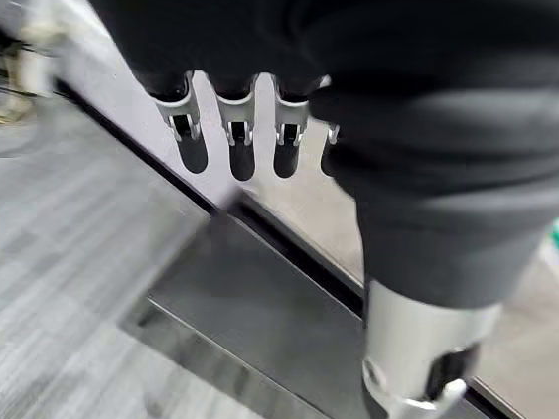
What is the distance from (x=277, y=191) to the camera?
34.3 cm

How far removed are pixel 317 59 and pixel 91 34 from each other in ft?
3.152

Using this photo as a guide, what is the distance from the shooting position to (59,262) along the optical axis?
699mm

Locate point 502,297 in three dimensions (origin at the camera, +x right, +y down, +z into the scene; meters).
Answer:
(0.055, 0.022, 0.075)

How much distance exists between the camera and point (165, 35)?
0.072 metres

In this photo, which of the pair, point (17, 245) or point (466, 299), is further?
point (17, 245)

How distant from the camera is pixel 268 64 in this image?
0.073 m

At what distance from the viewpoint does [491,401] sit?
1.469 feet

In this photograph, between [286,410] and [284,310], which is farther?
[286,410]

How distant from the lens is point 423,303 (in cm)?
7.9

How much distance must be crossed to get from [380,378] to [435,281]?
5.1 cm

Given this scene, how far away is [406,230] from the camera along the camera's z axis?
7.0 cm

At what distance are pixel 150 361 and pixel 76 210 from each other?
415mm

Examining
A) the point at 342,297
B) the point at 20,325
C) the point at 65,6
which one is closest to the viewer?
the point at 342,297

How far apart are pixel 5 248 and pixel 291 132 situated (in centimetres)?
78.2

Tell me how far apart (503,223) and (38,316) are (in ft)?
2.660

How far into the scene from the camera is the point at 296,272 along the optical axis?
0.409 metres

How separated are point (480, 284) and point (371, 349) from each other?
47 mm

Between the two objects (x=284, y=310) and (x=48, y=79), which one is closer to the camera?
(x=284, y=310)

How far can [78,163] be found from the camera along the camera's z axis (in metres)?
0.851

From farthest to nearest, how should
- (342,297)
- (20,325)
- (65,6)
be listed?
(65,6), (20,325), (342,297)

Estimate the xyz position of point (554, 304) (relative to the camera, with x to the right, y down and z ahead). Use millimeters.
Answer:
(288, 100, 315)

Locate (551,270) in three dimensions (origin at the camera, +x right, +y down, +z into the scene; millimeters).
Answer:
(263, 59, 294)
